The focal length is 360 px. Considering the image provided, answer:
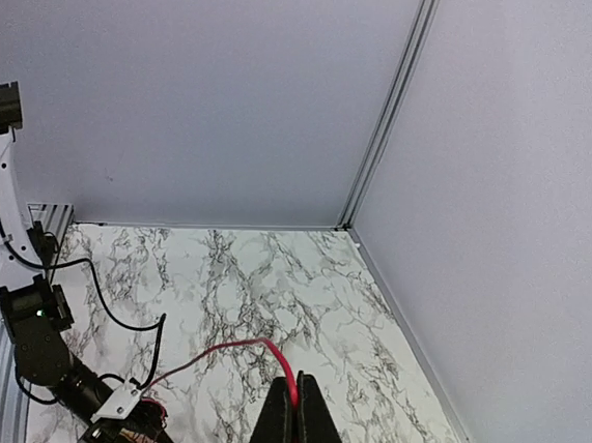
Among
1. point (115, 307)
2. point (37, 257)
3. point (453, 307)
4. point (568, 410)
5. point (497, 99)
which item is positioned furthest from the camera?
point (453, 307)

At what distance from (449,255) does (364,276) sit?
23.5cm

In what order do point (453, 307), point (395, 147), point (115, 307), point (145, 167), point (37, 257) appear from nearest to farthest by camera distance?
point (37, 257) < point (115, 307) < point (453, 307) < point (145, 167) < point (395, 147)

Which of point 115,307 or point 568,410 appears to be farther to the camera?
point 115,307

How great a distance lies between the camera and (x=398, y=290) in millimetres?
782

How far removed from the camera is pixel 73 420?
39.9 centimetres

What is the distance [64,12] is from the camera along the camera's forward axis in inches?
19.35

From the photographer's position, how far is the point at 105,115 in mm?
649

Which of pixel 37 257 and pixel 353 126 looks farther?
pixel 353 126

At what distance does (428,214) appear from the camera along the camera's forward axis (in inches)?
27.64

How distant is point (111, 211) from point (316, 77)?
0.581m

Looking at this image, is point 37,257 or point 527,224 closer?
point 37,257

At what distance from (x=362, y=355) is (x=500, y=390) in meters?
0.269

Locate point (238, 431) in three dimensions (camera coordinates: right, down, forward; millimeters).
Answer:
(-85, 318, 473)

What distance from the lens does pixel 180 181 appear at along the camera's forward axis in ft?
2.636

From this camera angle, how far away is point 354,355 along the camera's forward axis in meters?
0.641

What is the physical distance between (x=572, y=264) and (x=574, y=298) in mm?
49

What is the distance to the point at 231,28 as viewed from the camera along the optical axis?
61.6cm

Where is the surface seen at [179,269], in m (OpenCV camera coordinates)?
(-0.237, 0.099, 0.701)

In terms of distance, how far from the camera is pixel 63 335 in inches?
19.63

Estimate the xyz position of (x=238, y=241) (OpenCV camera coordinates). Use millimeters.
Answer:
(-132, 47, 818)

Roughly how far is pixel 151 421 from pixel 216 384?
0.253m

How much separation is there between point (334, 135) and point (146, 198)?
476mm
